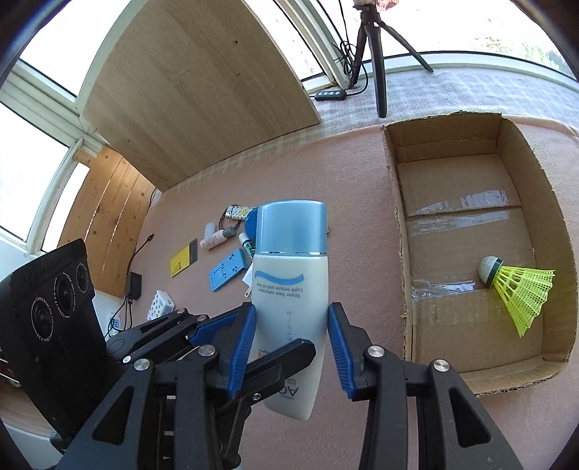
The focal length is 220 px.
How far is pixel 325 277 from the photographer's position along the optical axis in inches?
4.58

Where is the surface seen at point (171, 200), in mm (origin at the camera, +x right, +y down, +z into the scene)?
(-340, -145, 560)

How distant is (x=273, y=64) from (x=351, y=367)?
39.1 cm

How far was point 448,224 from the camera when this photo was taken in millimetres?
190

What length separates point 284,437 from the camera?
7.81 inches

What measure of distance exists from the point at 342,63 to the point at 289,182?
0.263m

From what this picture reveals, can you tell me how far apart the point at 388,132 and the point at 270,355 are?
24.1 centimetres

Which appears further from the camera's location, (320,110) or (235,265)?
(320,110)

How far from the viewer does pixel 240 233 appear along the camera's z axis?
34.9cm

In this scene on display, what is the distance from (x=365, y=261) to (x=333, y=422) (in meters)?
0.182

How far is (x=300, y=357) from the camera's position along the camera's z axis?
0.330 feet

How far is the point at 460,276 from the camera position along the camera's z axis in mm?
169

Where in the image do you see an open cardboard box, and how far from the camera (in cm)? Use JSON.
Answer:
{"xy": [467, 224], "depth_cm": 17.8}

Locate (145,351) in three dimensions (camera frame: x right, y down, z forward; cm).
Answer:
(-8.8, 6.1, 10.4)

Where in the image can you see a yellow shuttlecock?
[518,293]

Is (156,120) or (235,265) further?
(156,120)

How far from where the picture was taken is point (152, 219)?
59.5 cm

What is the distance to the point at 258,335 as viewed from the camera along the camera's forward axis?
0.121 metres

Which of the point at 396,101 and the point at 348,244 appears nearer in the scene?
the point at 348,244
